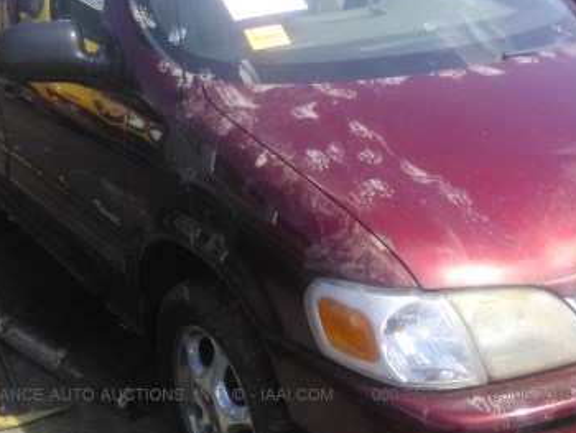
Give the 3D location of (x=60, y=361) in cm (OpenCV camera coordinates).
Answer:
(-81, 51, 342)

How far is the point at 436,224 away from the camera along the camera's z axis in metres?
2.06

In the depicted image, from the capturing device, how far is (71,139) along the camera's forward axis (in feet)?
10.4

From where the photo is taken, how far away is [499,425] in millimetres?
1909

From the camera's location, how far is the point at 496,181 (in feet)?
7.21

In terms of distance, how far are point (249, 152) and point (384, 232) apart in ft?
1.50

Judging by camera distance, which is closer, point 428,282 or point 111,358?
point 428,282

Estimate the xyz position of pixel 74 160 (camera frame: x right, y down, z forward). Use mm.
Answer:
(-708, -188, 3182)

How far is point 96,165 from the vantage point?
3014mm

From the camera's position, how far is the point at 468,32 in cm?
300

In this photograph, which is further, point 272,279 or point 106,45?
point 106,45

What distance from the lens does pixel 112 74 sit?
2779 millimetres

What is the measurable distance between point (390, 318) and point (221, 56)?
3.54ft

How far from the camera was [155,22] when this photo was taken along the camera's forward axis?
2.77 m

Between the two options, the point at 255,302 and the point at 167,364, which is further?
the point at 167,364

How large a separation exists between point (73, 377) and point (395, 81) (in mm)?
1618

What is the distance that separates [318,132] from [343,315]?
555 mm

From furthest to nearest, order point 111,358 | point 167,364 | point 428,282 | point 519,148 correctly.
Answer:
point 111,358, point 167,364, point 519,148, point 428,282

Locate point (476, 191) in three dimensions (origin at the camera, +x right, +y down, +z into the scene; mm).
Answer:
(442, -58, 2167)

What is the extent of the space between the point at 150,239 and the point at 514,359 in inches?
46.0

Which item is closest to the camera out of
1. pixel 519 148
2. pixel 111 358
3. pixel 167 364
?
pixel 519 148

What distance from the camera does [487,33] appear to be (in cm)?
300

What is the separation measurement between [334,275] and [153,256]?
900mm
